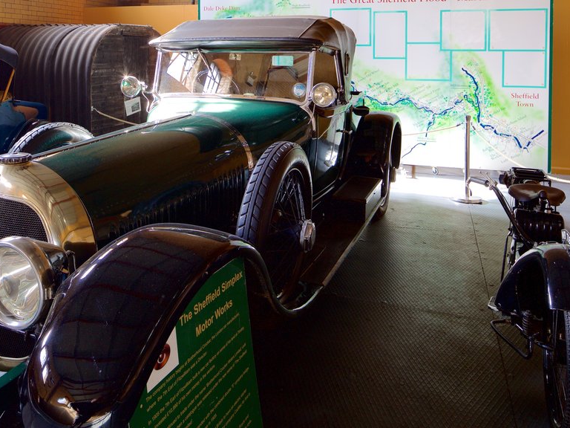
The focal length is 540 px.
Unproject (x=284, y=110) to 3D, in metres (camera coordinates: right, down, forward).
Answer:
(0.00, -0.65, 3.37)

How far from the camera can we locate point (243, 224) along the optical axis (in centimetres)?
238

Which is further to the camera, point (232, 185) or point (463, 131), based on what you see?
point (463, 131)

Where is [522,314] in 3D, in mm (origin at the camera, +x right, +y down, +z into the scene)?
(1166, 495, 2696)

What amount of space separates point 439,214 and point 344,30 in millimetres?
2366

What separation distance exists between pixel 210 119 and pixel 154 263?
165 centimetres

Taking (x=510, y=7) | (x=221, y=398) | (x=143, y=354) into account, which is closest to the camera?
(x=143, y=354)

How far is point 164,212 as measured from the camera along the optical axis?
2.33 m

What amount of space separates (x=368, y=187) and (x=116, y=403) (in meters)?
3.20

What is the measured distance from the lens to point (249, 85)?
352 centimetres

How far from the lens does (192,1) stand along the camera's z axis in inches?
419

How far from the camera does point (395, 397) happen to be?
102 inches

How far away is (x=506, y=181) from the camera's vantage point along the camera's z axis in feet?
12.4

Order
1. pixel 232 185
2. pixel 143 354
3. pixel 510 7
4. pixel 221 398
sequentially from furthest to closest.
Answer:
1. pixel 510 7
2. pixel 232 185
3. pixel 221 398
4. pixel 143 354

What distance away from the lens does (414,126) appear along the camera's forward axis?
23.8 feet

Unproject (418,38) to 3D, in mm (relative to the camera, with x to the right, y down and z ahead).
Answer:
(1766, -2319, 7180)

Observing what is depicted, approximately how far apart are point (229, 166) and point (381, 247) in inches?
85.8

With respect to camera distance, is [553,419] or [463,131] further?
[463,131]

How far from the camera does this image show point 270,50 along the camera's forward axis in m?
3.51

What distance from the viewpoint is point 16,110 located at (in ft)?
19.2

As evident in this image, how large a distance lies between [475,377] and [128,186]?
6.41 feet

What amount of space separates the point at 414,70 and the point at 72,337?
668 centimetres

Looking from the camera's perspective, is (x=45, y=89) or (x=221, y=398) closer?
(x=221, y=398)
